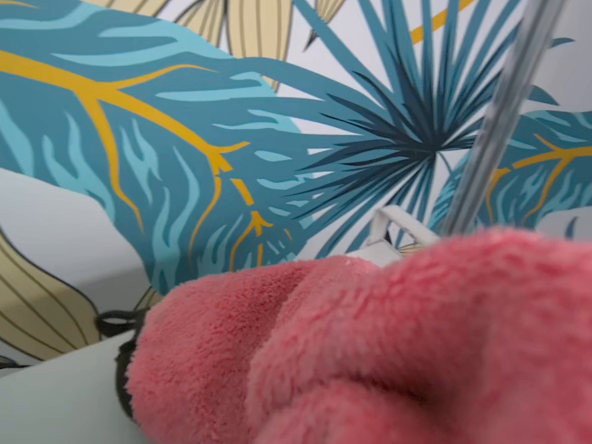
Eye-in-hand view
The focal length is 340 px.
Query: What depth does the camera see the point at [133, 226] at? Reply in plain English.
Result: It's 321 millimeters away.
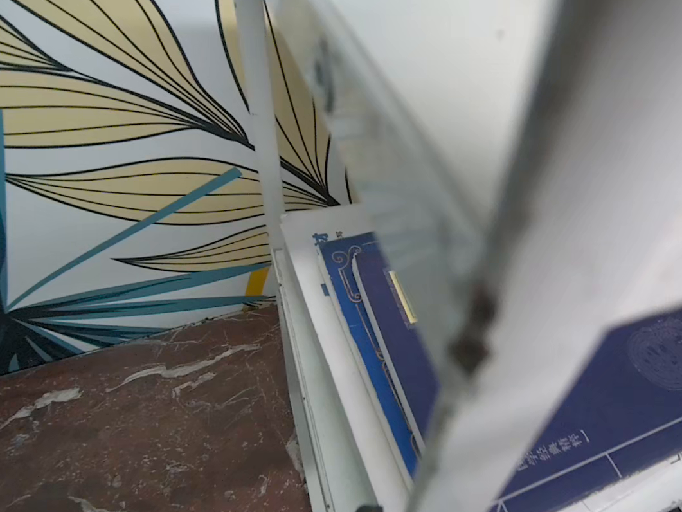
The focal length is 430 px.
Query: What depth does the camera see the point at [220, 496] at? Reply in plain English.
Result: It's 347 millimeters away.
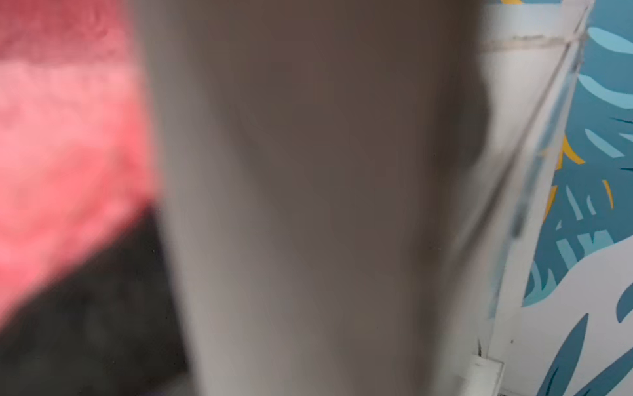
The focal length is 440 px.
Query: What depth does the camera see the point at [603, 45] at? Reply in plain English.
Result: It's 337 millimeters away.
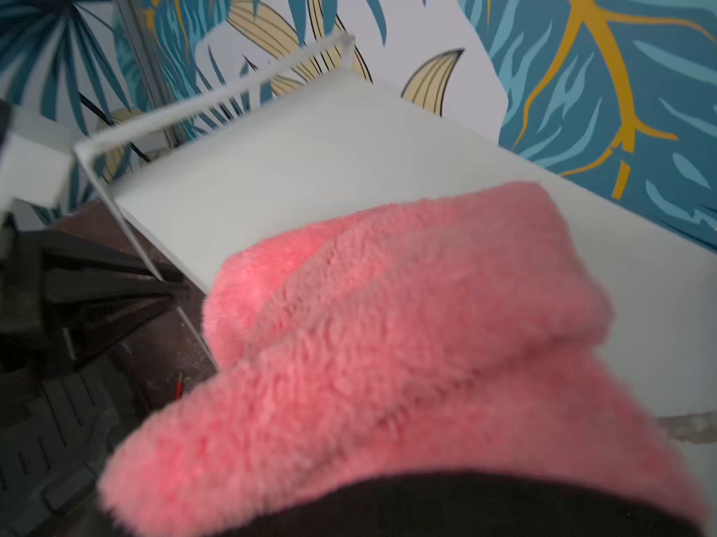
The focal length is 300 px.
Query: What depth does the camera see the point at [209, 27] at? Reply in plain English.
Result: It's 483 millimeters away.
